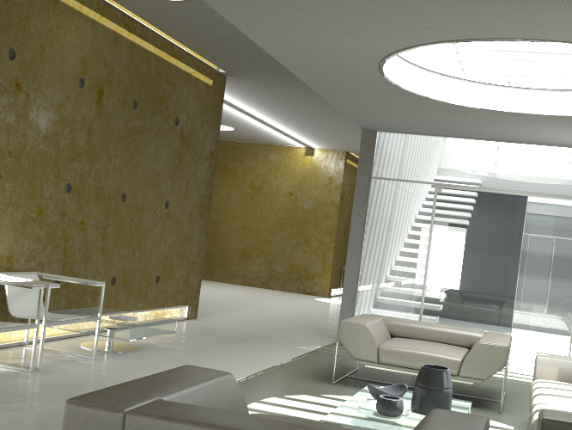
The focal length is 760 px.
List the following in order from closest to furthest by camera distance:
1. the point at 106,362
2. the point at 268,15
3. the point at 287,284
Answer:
the point at 268,15
the point at 106,362
the point at 287,284

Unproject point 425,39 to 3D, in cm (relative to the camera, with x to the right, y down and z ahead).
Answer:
(95, -120, 518)

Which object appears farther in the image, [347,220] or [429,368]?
[347,220]

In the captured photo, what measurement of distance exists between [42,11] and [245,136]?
33.2ft

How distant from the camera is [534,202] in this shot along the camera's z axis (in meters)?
8.83

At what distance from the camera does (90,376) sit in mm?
5934

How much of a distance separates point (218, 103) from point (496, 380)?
5095 millimetres

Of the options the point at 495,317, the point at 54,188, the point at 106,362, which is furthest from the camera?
the point at 495,317

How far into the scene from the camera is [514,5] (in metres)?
4.26

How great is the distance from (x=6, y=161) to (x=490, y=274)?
18.0 feet

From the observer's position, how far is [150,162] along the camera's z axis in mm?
8739

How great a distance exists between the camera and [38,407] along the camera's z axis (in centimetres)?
485

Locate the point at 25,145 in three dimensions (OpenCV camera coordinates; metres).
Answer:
(-2.22, -0.59, 6.67)

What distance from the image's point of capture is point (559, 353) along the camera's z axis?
863 cm

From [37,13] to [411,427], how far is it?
4.65 metres

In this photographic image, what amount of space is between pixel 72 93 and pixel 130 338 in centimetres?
234

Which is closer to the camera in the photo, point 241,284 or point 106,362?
point 106,362

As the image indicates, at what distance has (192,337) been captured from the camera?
8.57m

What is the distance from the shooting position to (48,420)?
458cm

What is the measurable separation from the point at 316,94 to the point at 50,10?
4.74 metres

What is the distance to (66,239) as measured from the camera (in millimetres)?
7369

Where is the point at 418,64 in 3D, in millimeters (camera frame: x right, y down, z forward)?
(1206, -1360, 6902)

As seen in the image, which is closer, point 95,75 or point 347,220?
point 95,75
